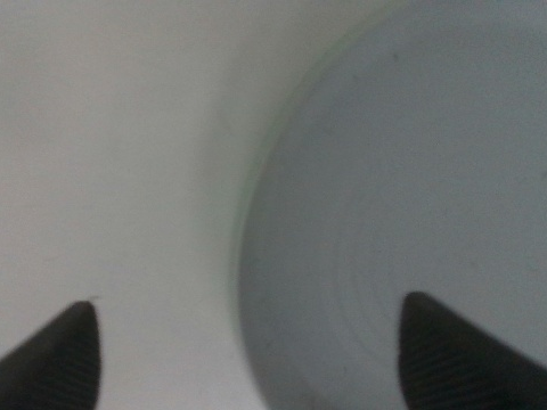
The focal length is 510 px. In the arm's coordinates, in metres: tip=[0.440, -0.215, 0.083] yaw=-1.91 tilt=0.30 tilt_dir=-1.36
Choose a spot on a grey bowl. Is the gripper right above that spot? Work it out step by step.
Grey bowl: pixel (413, 205)
Where the gripper would land: (201, 256)
Gap right in the picture ≈ 0.077 m
Gap up in the picture ≈ 0.010 m
Picture right, in the arm's axes = (cos(yaw), sin(yaw)) = (cos(-1.91), sin(-1.91)) = (-0.333, -0.943)
Picture up, in the arm's axes = (-sin(yaw), cos(yaw)) = (0.943, -0.333)
Move = gap right × picture right + gap up × picture up = 0.077 × (-0.333, -0.943) + 0.010 × (0.943, -0.333) = (-0.016, -0.076) m
New position = tip + move = (0.440, -0.215) + (-0.016, -0.076) = (0.424, -0.291) m
Length of the move = √((-0.016)² + (-0.076)²) = 0.078 m
Lined up (within 0.02 m)? 0.078 ≥ 0.02, so no
